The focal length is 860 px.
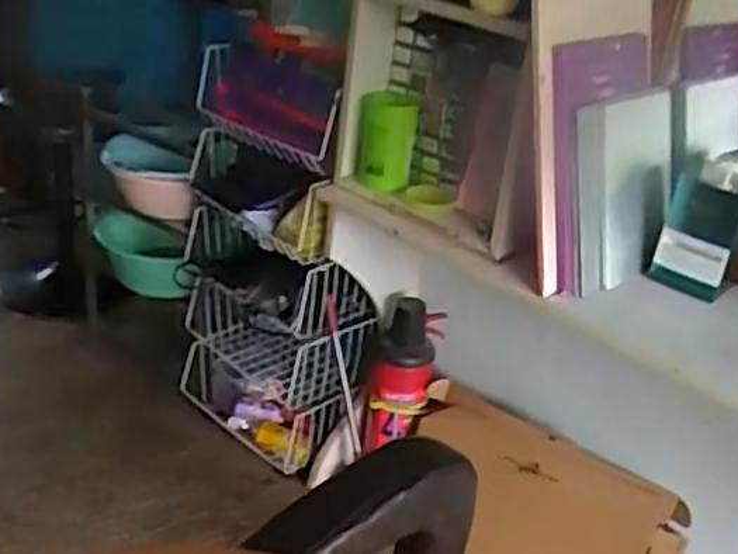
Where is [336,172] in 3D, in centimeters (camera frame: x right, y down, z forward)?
(-6.0, -19.5, 160.5)

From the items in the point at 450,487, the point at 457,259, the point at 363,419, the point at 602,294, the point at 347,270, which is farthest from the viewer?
the point at 363,419

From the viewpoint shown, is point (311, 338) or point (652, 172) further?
point (311, 338)

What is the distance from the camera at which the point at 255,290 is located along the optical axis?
70.35 inches

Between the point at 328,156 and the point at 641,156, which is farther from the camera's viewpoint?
the point at 328,156

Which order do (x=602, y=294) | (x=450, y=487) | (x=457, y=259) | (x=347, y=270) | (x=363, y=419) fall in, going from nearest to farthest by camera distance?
(x=450, y=487)
(x=602, y=294)
(x=457, y=259)
(x=347, y=270)
(x=363, y=419)

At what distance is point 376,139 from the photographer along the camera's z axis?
1.559 metres

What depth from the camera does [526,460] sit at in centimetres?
174.3

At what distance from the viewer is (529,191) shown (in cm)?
134.5

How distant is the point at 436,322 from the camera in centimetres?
178.0

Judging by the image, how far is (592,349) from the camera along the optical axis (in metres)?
1.444

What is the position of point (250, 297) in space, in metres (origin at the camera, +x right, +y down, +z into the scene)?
(-0.246, 0.042, 1.793)

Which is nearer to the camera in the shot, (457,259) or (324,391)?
(457,259)

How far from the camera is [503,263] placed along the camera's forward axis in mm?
1434

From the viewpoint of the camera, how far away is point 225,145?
1922mm

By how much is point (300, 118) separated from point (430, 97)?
0.257m

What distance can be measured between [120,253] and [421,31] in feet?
2.960

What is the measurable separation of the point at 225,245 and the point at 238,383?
33.6 centimetres

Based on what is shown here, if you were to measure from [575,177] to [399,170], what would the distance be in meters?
0.355

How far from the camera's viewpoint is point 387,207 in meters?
1.556

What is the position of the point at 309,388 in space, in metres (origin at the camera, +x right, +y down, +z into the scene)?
(-0.131, 0.247, 1.905)

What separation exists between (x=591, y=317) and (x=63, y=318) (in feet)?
5.428

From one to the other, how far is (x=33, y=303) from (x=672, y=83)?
186.2cm
